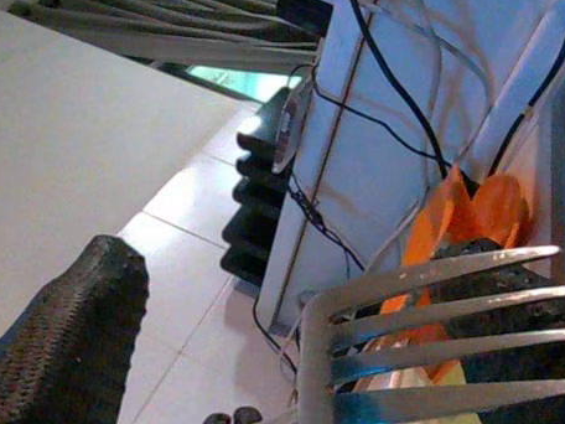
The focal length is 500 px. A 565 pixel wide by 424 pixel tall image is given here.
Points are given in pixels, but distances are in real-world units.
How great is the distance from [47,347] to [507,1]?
1.723 ft

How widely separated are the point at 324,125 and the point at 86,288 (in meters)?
0.554

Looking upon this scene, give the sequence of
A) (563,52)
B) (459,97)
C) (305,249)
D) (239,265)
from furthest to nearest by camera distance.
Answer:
(239,265) > (305,249) > (459,97) > (563,52)

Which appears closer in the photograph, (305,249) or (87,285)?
(87,285)

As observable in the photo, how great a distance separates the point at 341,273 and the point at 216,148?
0.588m

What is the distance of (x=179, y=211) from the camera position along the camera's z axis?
1.088 meters

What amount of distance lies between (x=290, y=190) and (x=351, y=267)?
0.562 ft

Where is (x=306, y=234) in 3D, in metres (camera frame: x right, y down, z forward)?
(0.037, 0.035, 0.773)

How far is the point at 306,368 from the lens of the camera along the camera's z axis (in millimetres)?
83

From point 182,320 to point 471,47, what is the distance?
679 millimetres

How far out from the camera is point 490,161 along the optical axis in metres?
0.557

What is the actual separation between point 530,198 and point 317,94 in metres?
0.269

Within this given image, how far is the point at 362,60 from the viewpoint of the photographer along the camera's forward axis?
547mm

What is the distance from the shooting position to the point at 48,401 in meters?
0.061

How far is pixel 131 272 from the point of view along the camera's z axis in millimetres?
89

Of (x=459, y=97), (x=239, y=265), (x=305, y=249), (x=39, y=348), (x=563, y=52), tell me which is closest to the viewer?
(x=39, y=348)

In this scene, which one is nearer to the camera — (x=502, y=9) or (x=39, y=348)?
(x=39, y=348)

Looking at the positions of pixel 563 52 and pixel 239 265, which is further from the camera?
pixel 239 265

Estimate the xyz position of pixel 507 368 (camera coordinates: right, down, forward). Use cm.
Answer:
(3.4, 2.4, 7.5)

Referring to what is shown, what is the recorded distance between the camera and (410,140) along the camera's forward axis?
580mm

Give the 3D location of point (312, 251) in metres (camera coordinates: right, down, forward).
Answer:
(0.048, 0.062, 0.792)

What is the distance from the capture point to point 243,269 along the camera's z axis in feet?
3.037

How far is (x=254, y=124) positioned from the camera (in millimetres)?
763
